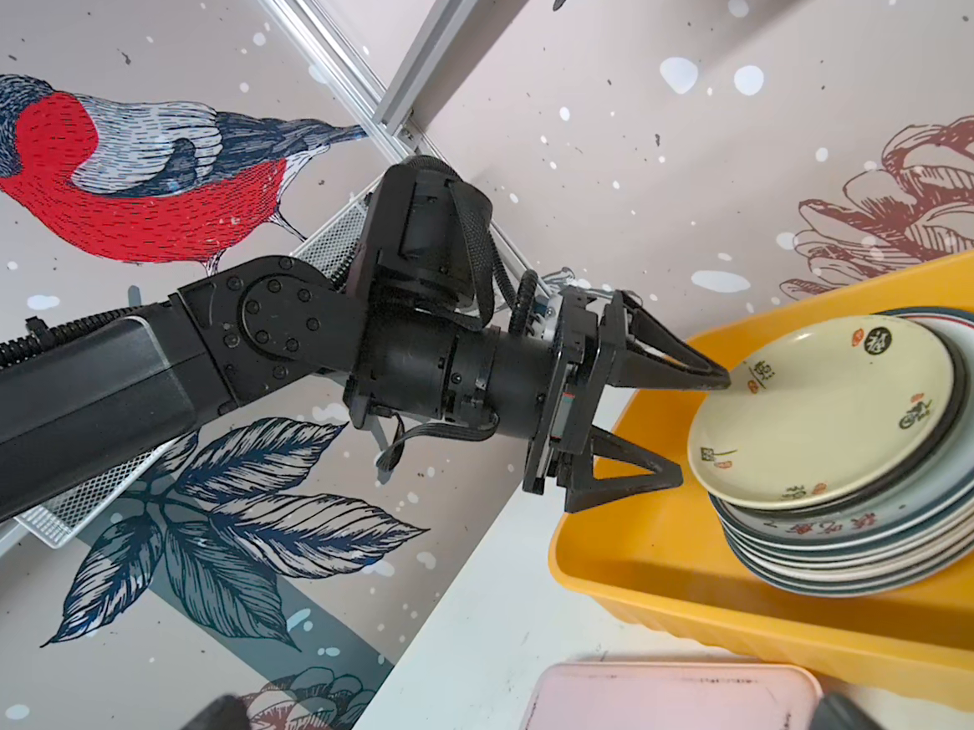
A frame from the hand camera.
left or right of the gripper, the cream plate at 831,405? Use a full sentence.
To line up with the cream plate at 831,405, the gripper must shift right.
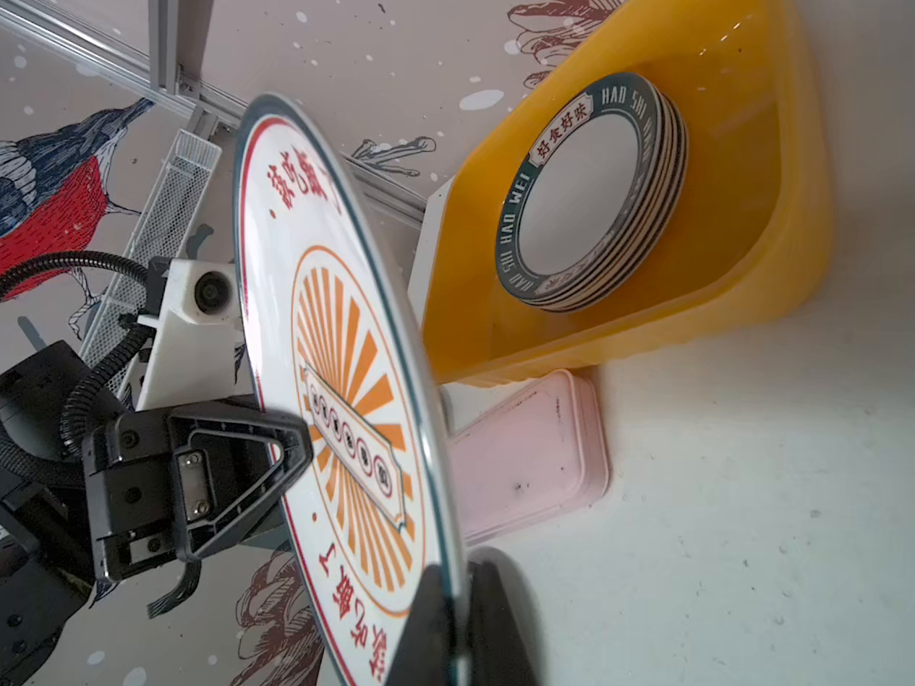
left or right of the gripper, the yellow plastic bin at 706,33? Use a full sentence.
To line up with the yellow plastic bin at 706,33, the gripper must shift right.
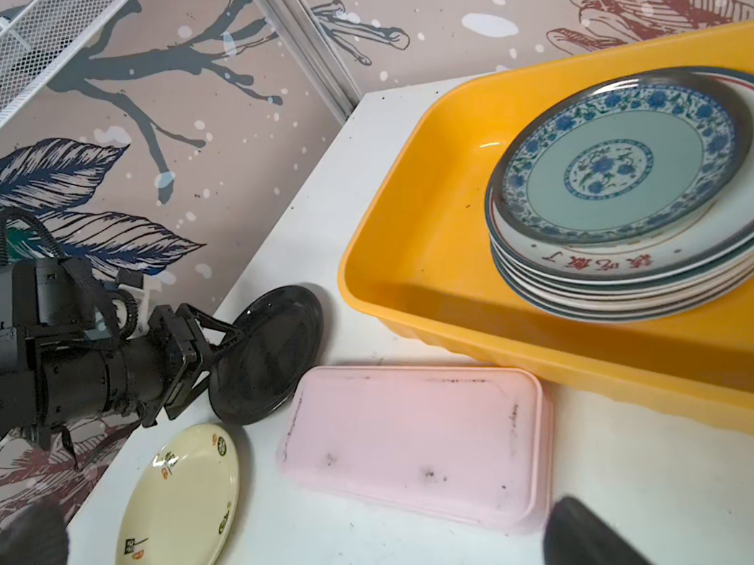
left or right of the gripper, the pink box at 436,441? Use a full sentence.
To line up with the pink box at 436,441, the gripper must shift right.
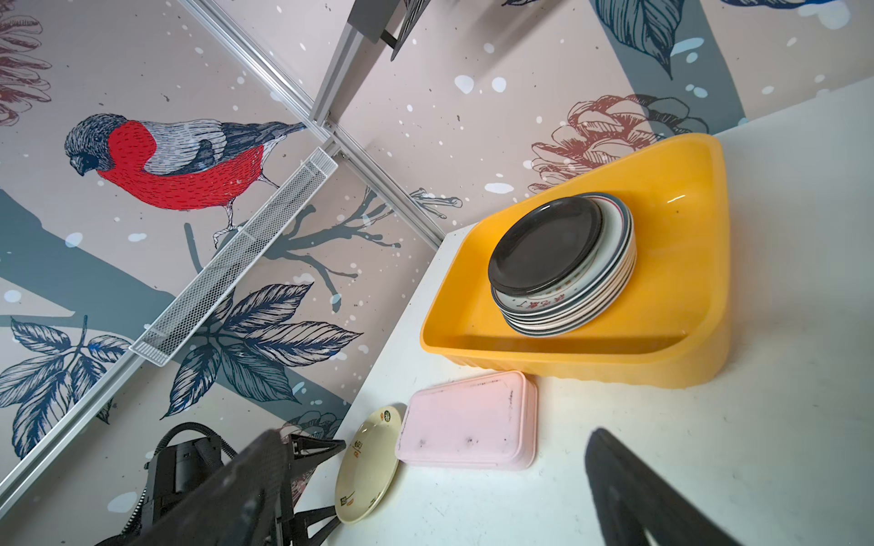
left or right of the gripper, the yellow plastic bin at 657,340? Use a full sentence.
To line up with the yellow plastic bin at 657,340, the gripper must shift right.
